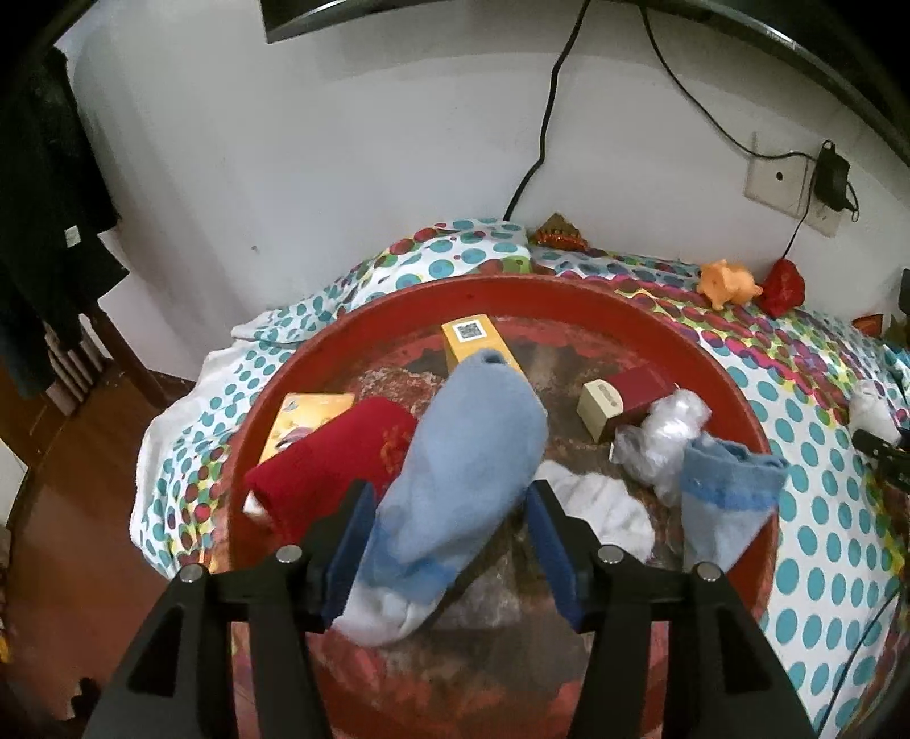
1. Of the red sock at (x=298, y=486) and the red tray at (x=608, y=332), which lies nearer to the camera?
The red sock.
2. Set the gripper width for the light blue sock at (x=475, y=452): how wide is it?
About 4.2 cm.
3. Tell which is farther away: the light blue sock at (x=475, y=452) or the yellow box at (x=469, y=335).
The yellow box.
